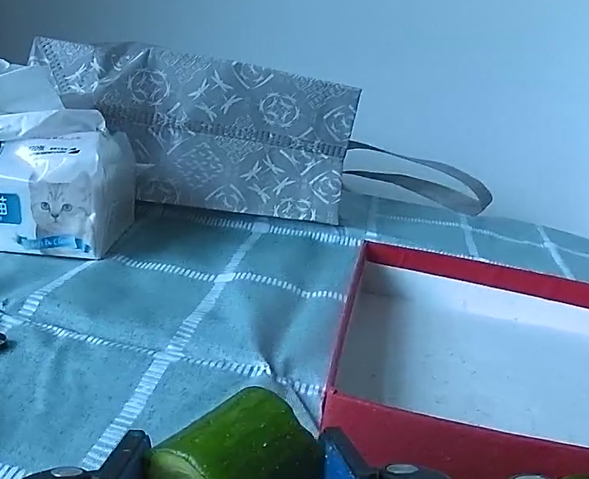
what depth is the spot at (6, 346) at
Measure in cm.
26.9cm
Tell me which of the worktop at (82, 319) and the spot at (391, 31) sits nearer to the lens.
the worktop at (82, 319)
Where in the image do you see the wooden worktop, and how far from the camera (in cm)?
I'd need a view that shows the wooden worktop, and this one doesn't.
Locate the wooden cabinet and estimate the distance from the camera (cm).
I can't see the wooden cabinet here.
